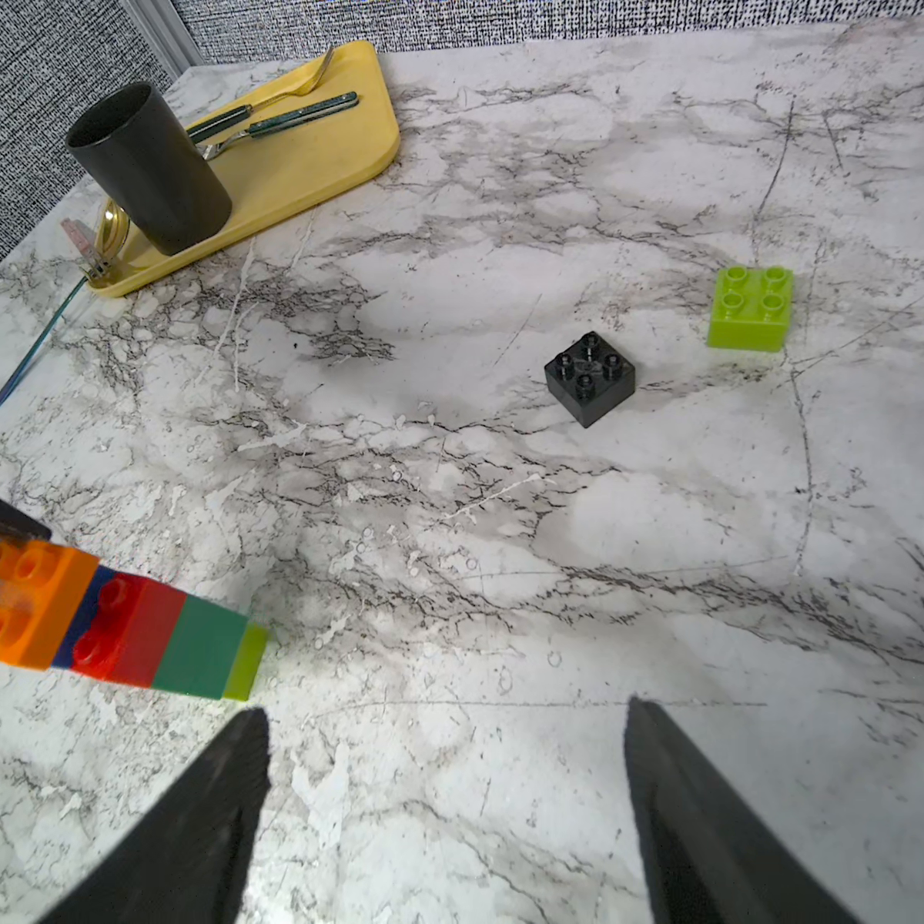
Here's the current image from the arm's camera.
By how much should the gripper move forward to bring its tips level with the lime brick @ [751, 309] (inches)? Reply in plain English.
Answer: Along the gripper's pointing direction, the lime brick @ [751, 309] lies ahead of the fingertips by 7.2 in.
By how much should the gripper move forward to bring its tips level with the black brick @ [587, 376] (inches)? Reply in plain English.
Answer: Along the gripper's pointing direction, the black brick @ [587, 376] lies ahead of the fingertips by 7.0 in.
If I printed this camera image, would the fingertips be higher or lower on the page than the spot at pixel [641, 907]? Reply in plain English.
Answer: The fingertips are higher in the camera image.
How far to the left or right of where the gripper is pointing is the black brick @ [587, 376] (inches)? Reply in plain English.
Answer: The side-to-side move that centers the gripper on the black brick @ [587, 376] is 2.7 in to the right.
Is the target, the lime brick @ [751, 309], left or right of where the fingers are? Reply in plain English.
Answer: In the photo, the lime brick @ [751, 309] is found to the right of the gripper.
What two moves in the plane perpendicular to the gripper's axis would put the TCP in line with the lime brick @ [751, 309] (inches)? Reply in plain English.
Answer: To center the lime brick @ [751, 309] on the tool axis, the gripper moves 5.6 in to the right and 1.3 in up.
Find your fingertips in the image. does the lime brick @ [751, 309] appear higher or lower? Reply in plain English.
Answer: The lime brick @ [751, 309] is higher in the image.
